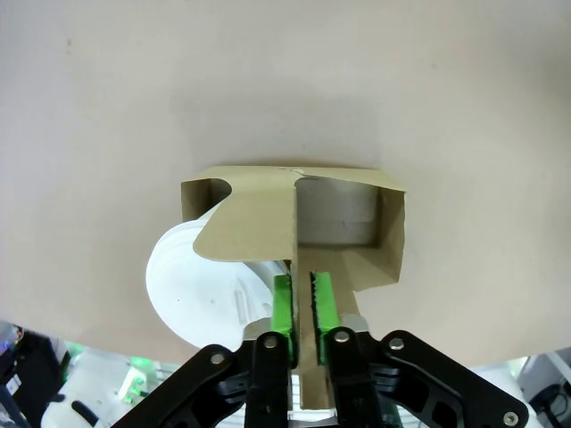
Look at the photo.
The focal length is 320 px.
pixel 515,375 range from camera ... 0.553 m.
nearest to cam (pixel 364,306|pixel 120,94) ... Pixel 120,94.
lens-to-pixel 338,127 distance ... 0.310 m.
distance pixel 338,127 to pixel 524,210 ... 0.256 m.
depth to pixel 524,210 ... 0.324 m.
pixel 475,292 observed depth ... 0.359 m.
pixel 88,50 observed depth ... 0.290 m.
